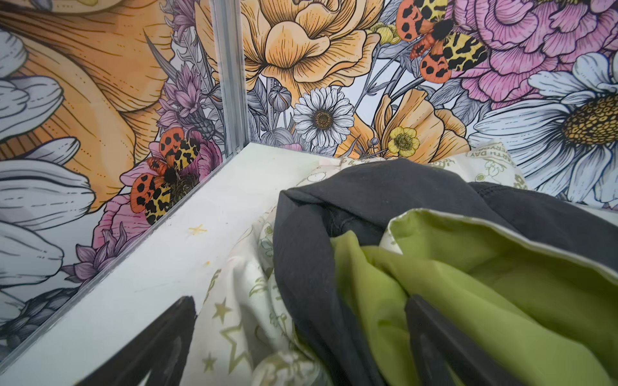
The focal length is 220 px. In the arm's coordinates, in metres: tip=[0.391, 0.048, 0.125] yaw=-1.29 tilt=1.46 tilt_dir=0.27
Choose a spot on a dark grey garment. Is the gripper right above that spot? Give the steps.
Dark grey garment: at (355, 201)
Where the gripper would land: (295, 346)
Error right in the picture ~ 0.054 m
Error up in the picture ~ 0.110 m
Picture right, in the arm's axes = (cos(yaw), sin(yaw)) = (cos(-1.29), sin(-1.29)) = (0.277, -0.961)
Picture up, in the arm's axes = (-sin(yaw), cos(yaw)) = (0.961, 0.277)
Move = error right * picture right + error up * picture up = 0.054 * (0.277, -0.961) + 0.110 * (0.961, 0.277) = (0.121, -0.021) m
Goal = tip + move = (0.391, 0.048) + (0.121, -0.021) = (0.512, 0.027) m
Distance to move = sqrt(0.121**2 + (-0.021)**2) = 0.123 m
Lined up (within 0.02 m)? 0.123 >= 0.02, so no
